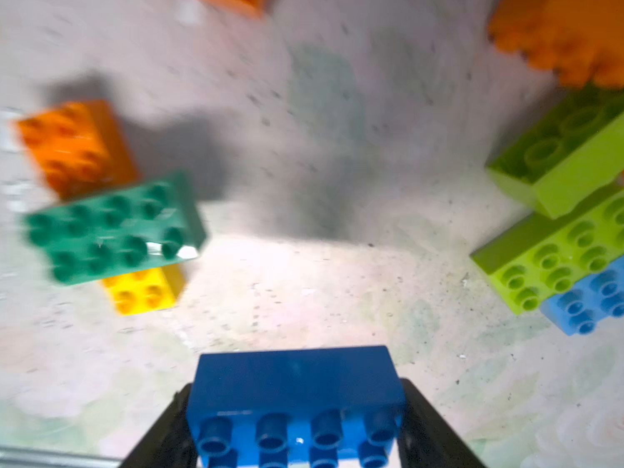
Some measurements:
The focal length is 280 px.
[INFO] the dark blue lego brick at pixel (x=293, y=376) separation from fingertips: 1.3 centimetres.
